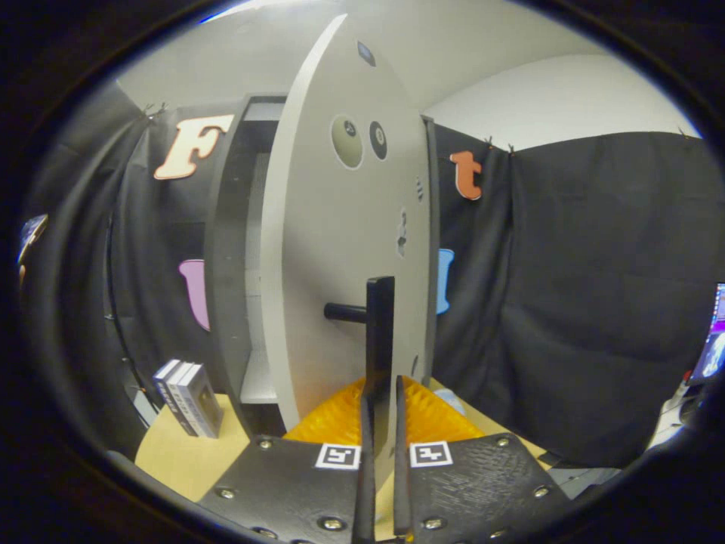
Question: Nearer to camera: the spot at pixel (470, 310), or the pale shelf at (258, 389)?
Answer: The pale shelf at (258, 389)

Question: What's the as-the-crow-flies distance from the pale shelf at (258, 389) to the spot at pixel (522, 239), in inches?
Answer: Approx. 49.3 in

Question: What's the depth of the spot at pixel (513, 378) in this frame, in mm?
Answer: Approx. 974 mm

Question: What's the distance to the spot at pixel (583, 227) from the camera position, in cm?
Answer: Approx. 71.3 cm

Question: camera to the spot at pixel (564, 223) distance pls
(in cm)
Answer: Approx. 80.7 cm

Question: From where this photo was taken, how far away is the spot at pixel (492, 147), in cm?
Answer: Approx. 105.7 cm

